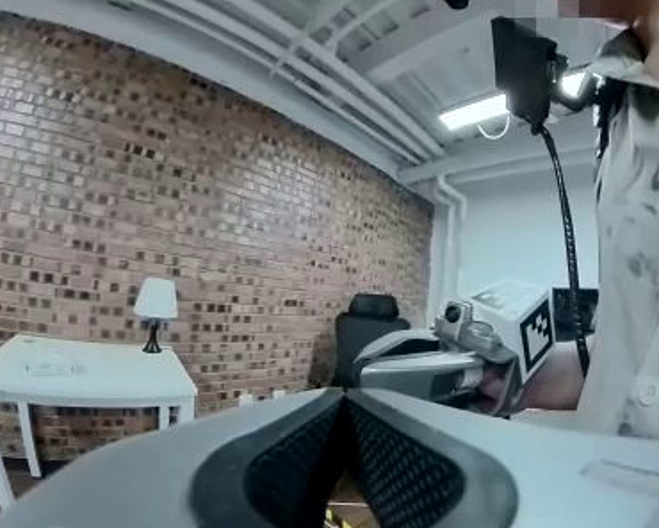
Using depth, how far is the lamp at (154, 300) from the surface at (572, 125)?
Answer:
10.2 feet
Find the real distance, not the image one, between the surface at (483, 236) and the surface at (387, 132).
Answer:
4.6 feet
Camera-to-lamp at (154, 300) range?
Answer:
3.7 feet
